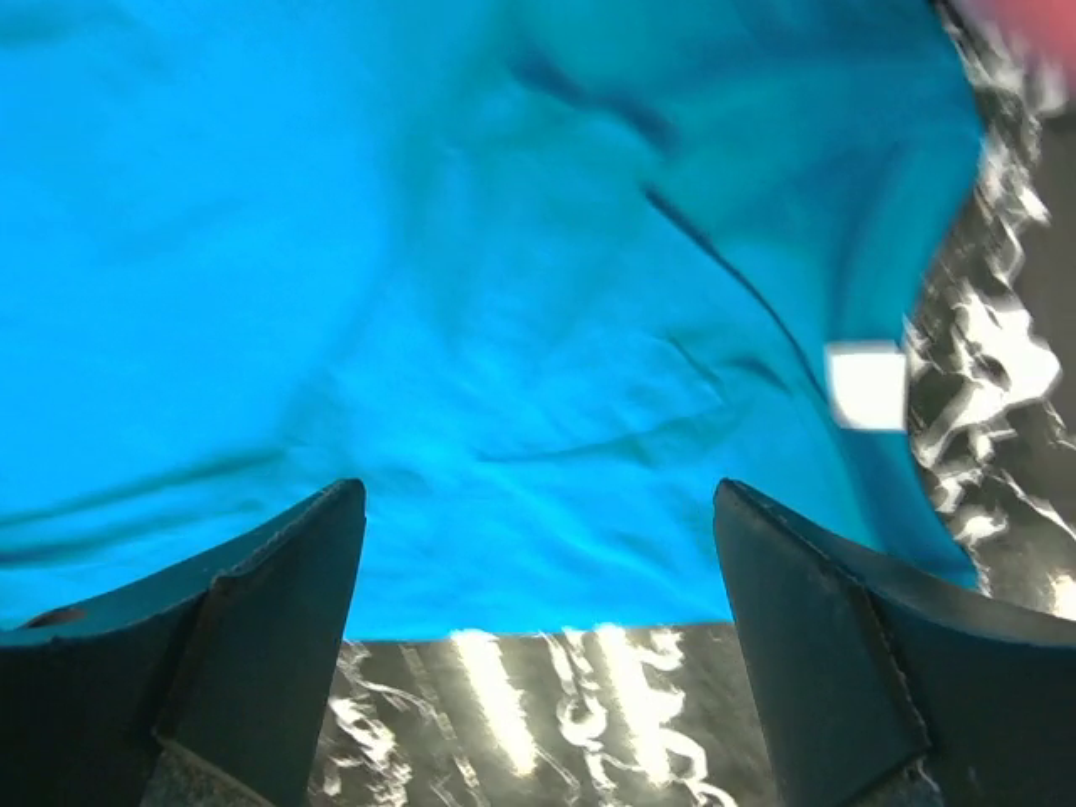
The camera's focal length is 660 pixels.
- Measured from the camera, what are the coordinates of the small white tag along x right, y down, z forward? Please use mm.
= (99, -12, 203)
